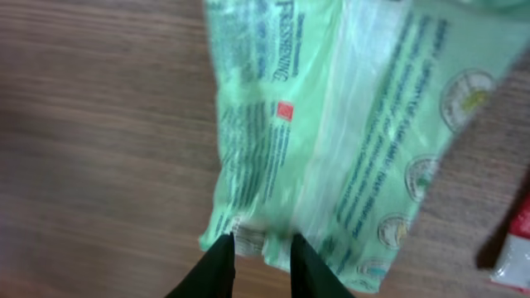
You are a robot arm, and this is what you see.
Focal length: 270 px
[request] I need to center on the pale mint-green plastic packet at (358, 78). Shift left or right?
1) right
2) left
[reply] 1) right
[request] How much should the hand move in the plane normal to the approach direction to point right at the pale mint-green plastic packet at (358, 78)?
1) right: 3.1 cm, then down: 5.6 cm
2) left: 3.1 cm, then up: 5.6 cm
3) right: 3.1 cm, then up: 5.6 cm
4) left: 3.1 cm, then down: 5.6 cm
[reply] 3) right: 3.1 cm, then up: 5.6 cm
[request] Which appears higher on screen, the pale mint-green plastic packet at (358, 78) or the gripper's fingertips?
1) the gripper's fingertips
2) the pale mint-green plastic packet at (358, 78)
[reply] 2) the pale mint-green plastic packet at (358, 78)
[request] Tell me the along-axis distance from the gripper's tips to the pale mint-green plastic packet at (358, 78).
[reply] 1.7 cm
